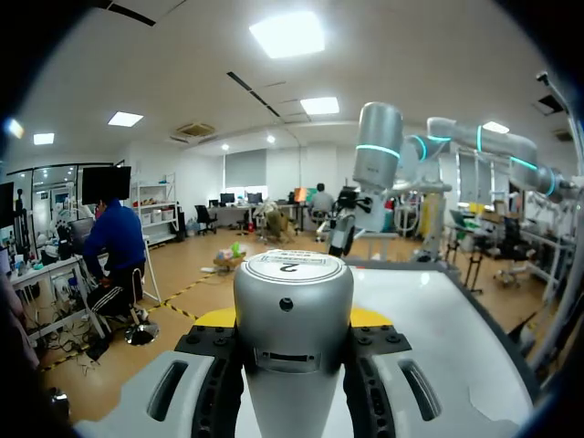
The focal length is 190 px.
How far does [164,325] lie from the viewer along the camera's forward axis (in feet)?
4.130

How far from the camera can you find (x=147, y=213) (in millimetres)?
3493

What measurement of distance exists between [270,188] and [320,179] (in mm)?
1421

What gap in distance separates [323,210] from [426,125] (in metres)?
3.050

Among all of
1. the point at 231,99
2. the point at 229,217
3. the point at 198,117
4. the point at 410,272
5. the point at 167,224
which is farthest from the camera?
the point at 229,217

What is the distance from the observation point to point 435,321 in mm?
343

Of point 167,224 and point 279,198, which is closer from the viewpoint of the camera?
point 167,224

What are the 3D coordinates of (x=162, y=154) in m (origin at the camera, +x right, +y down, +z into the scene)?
(-3.433, -1.830, 3.841)

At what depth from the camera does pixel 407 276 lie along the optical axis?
0.626 meters

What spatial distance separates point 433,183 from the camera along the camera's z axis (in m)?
1.679

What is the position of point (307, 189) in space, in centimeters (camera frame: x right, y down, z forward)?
(29.2, -95.7, 499.3)

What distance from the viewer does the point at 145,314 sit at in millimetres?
1219

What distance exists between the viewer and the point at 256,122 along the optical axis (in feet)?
11.990

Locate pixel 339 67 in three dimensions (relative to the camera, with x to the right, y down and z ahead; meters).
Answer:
(0.523, -1.930, 1.714)

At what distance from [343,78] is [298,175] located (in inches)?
126.40

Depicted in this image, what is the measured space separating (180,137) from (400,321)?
5068 millimetres

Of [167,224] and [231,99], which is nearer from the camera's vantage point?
[231,99]

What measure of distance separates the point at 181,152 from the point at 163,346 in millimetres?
4927

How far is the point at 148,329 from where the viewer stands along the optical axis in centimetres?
108.8

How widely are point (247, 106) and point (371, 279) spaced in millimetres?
3303

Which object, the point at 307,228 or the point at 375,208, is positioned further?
the point at 307,228

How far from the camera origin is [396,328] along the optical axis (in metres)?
0.357

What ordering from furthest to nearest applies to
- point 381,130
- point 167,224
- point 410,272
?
point 167,224
point 410,272
point 381,130
